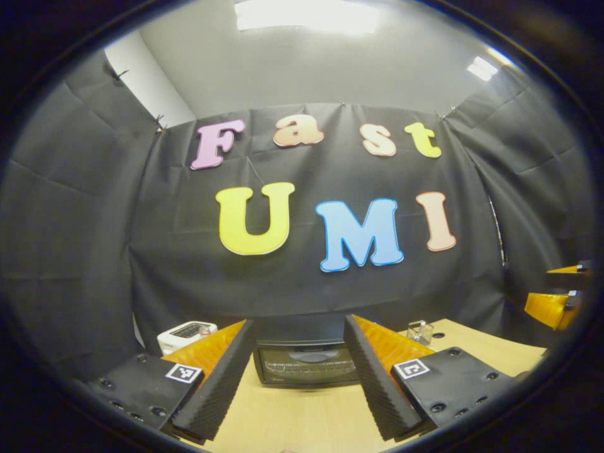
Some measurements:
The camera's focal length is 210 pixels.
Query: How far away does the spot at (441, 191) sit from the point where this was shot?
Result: 87.7 centimeters
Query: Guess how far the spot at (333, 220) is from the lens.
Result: 84.6 centimeters
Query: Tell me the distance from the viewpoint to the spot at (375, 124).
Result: 105.4 centimeters
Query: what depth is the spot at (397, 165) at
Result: 93.3 centimeters
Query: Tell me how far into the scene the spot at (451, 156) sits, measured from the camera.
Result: 94.4 centimeters
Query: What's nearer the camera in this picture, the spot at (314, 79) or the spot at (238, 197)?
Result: The spot at (238, 197)
